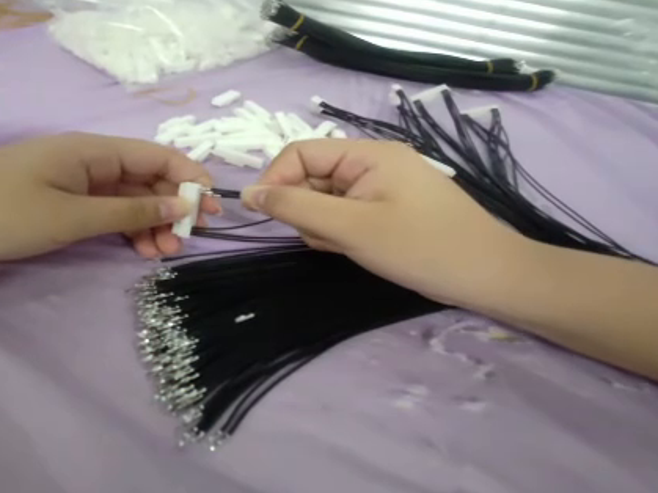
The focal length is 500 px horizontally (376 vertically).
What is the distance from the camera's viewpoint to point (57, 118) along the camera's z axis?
0.884 ft

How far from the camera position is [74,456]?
149mm

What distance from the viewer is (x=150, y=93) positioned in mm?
337

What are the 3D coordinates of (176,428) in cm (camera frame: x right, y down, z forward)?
(-4.9, 7.6, 16.9)

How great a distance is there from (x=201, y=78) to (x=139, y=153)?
0.806ft

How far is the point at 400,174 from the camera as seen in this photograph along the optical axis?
197 mm

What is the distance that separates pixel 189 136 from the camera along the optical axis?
11.77 inches

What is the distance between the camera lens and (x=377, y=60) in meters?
0.498

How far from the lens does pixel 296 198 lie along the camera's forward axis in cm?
19.0

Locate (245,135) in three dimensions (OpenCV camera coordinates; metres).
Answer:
(-0.053, -0.096, 0.315)

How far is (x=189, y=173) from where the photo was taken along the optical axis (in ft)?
0.662

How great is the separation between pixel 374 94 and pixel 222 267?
1.054ft

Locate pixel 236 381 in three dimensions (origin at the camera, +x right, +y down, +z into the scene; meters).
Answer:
(-0.033, 0.062, 0.186)

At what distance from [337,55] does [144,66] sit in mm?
226

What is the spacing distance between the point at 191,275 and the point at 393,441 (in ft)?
0.342

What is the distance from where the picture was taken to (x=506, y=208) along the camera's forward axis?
1.111ft
